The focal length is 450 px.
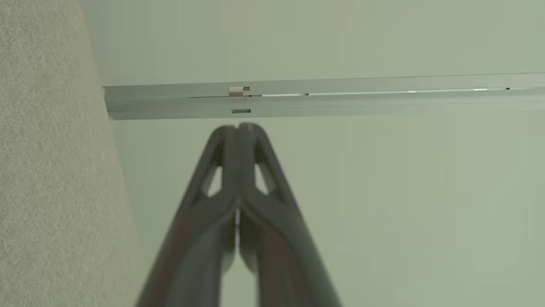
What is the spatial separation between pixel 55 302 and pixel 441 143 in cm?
71.8

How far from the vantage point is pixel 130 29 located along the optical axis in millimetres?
698

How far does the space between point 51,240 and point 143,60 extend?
496 millimetres

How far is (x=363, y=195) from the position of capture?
92.0cm

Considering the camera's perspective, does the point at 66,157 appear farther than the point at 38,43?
Yes

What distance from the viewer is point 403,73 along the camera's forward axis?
761 mm

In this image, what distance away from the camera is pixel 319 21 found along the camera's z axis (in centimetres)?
70.4

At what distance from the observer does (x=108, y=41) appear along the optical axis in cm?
71.1

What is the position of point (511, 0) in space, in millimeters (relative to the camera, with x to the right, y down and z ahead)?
(355, -229, 686)

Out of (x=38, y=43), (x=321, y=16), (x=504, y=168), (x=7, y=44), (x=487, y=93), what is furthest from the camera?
(x=504, y=168)

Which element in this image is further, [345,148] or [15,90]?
[345,148]

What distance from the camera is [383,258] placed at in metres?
1.02

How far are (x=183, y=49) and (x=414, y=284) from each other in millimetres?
740

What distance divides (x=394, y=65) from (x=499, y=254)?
0.51 m

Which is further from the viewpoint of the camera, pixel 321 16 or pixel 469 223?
pixel 469 223

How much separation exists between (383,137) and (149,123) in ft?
1.41

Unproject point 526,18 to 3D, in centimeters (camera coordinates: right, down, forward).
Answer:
(38.4, -20.6, 70.4)

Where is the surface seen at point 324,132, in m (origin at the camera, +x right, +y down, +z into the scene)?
(0.093, -0.040, 0.834)

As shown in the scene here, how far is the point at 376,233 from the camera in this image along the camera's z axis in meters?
0.97

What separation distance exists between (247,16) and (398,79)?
10.79 inches

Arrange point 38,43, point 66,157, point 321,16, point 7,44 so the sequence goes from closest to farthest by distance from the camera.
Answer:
1. point 7,44
2. point 38,43
3. point 66,157
4. point 321,16

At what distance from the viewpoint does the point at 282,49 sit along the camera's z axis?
0.73m

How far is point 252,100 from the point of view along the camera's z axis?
0.79 m
